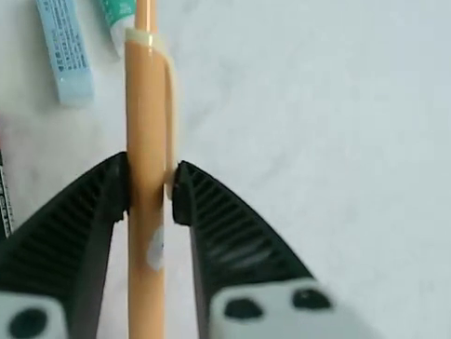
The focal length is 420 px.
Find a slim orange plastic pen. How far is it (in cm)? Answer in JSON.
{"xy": [146, 106], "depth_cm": 13.4}
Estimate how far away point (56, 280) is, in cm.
8.8
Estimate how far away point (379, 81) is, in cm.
27.4
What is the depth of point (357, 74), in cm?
27.1
